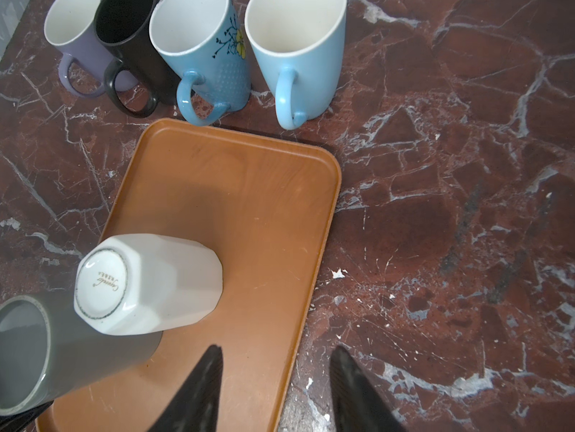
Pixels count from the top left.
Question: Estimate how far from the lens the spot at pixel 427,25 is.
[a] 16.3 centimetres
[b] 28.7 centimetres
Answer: b

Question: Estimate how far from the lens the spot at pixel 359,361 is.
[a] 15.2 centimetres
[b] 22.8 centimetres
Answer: b

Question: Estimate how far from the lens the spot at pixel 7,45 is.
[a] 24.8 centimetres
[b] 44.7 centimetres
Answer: b

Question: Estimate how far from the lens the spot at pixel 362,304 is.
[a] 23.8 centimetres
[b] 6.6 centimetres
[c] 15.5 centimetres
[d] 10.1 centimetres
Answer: a

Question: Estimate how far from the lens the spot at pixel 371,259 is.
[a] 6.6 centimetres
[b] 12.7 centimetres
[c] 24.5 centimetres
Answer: c

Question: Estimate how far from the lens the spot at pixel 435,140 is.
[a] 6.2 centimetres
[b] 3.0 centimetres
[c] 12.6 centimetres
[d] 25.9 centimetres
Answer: d

